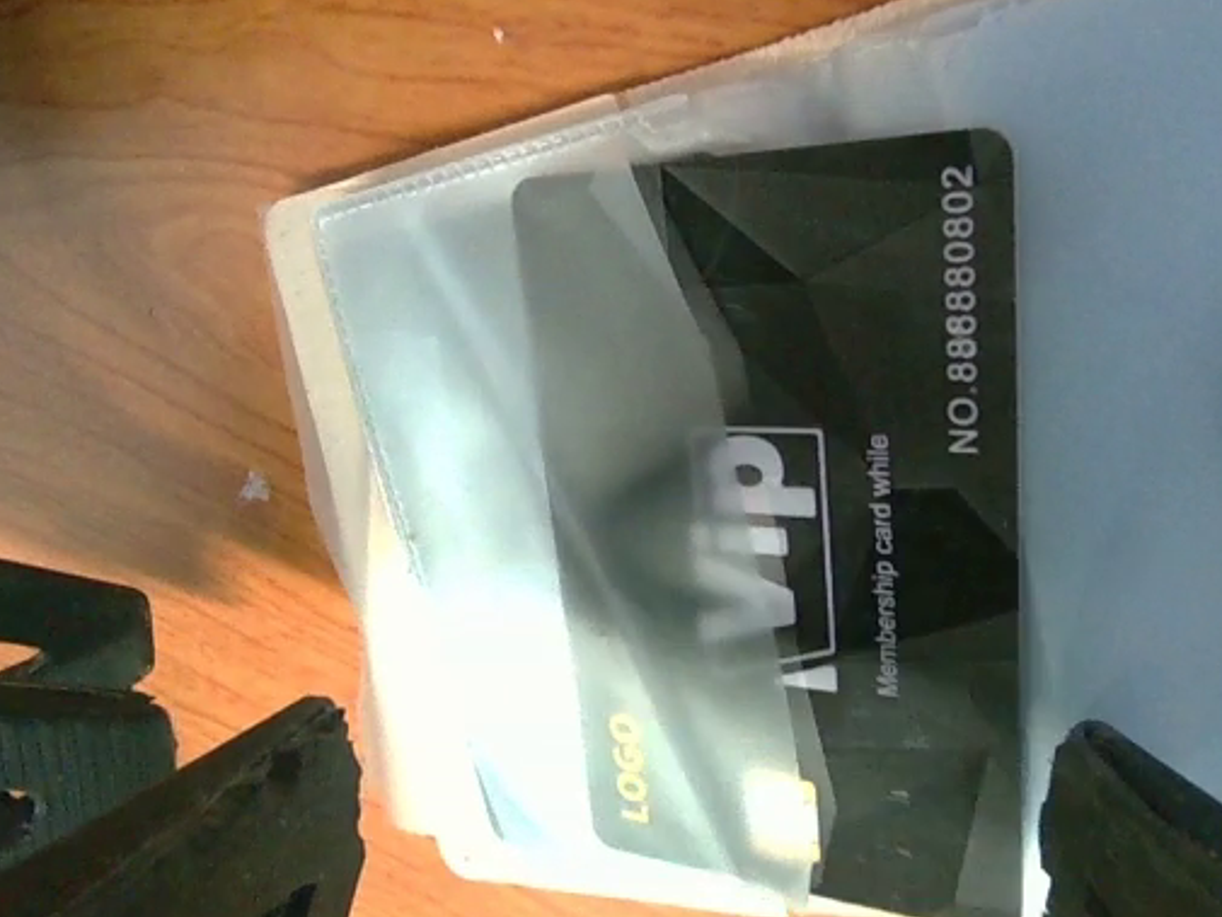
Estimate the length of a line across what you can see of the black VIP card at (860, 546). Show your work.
True span: about 8.5 cm
Edges: (821, 148), (897, 911)
Span in the image = sqrt((897 - 821)^2 + (911 - 148)^2) = 767 px
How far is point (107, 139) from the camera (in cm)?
14.9
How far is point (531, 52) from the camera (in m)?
0.115
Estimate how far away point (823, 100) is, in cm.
9.5
